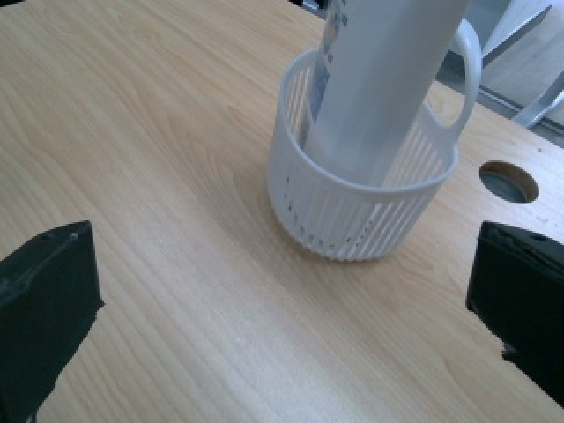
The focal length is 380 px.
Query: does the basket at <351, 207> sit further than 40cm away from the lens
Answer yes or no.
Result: No
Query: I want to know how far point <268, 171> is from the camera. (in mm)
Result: About 281mm
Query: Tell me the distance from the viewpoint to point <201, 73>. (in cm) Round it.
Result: About 40cm
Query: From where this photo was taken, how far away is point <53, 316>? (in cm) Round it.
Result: About 7cm
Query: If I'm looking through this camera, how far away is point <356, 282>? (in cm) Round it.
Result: About 27cm
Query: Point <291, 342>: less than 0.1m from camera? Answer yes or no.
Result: No
